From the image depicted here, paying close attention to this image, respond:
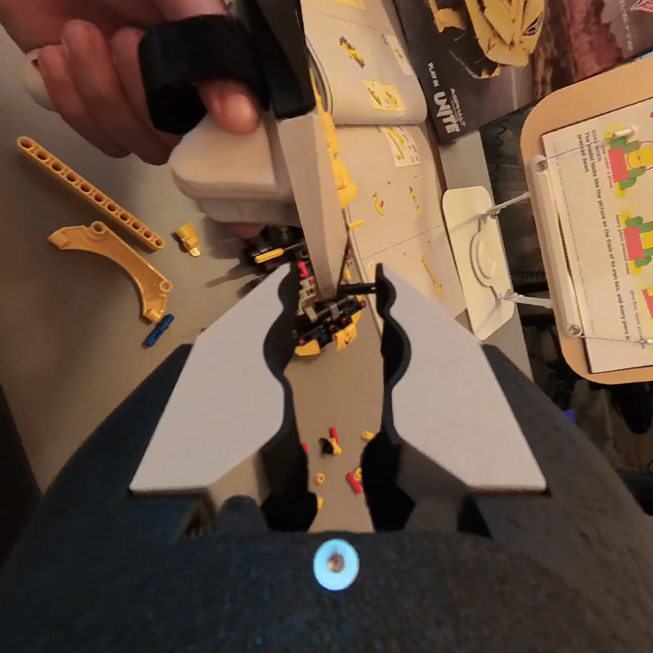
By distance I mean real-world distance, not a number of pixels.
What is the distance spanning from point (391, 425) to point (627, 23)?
0.514 meters

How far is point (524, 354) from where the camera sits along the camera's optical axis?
0.654m

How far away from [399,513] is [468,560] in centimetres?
33.8

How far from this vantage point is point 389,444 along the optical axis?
7.3 centimetres

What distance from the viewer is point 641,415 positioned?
1978mm

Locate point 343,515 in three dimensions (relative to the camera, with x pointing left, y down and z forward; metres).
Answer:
(-0.017, 0.169, 0.345)

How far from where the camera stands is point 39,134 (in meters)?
0.214

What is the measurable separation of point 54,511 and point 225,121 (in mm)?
119

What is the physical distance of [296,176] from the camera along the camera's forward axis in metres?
0.128

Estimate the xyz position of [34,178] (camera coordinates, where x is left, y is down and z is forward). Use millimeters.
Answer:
(162, -84, 211)

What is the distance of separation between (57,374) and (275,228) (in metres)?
0.171

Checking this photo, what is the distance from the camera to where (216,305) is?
278mm

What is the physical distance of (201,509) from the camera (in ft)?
0.211

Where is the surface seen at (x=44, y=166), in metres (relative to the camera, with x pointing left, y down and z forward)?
(0.155, -0.089, 0.209)

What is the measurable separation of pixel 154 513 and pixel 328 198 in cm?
10.7

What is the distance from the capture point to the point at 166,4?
0.127m

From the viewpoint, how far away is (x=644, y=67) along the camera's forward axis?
351mm
